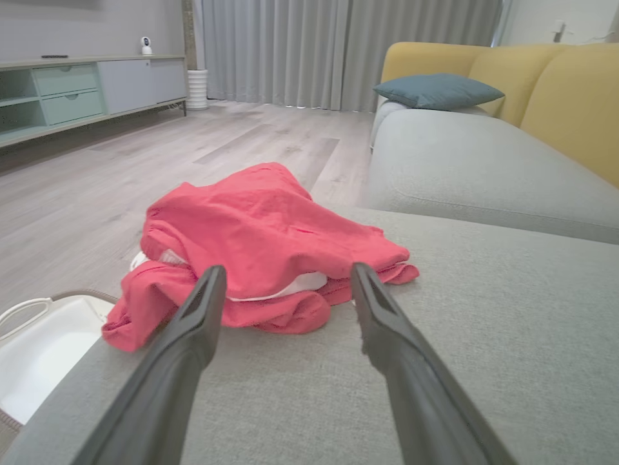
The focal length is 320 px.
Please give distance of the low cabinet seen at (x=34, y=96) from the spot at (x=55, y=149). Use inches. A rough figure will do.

Close to 15 in.

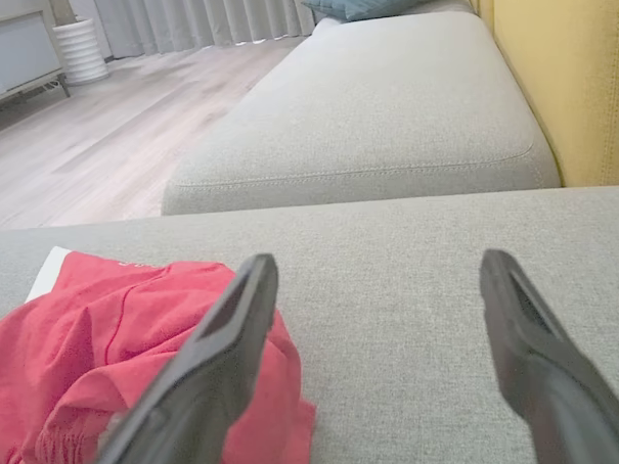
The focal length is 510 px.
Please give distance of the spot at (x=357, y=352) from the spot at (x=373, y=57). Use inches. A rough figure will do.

Close to 34 in.

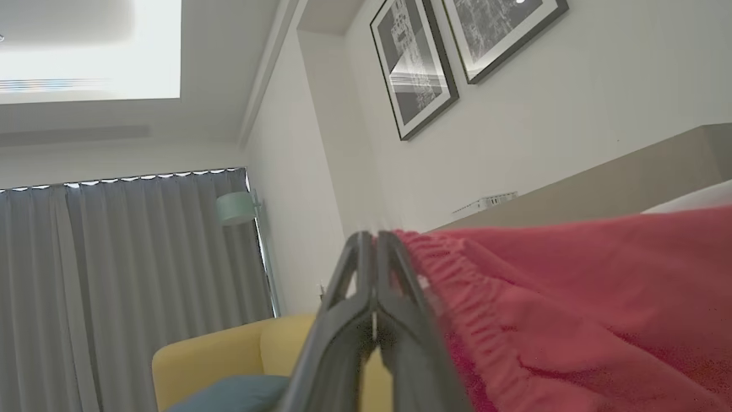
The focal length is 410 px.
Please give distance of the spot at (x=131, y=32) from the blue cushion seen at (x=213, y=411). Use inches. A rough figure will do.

Close to 88 in.

